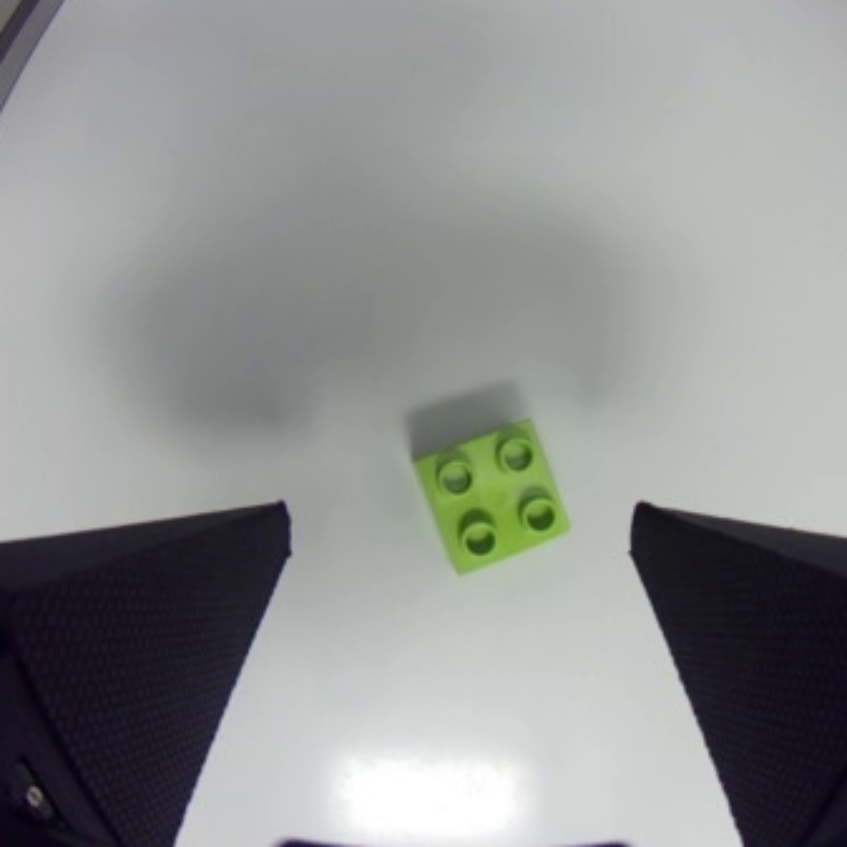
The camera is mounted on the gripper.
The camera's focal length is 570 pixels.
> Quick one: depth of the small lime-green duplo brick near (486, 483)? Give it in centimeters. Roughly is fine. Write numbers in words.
Fourteen centimetres.
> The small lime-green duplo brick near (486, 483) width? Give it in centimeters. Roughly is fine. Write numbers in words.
Three centimetres.
